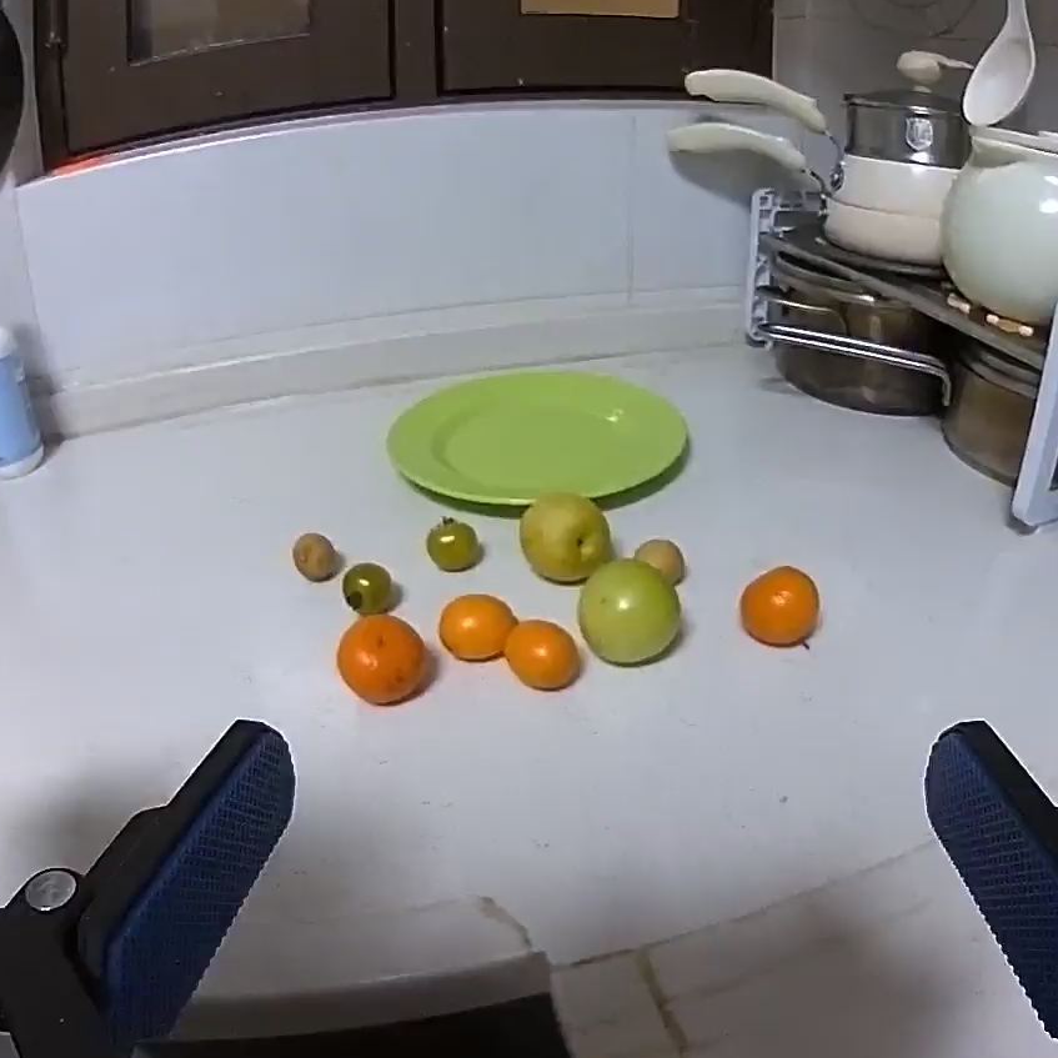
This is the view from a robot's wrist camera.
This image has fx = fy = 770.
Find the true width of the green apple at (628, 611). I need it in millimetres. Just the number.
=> 51
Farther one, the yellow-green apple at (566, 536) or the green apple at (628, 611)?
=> yellow-green apple
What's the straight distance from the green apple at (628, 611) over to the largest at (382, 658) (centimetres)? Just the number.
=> 11.6
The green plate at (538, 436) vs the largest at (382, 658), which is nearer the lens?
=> largest
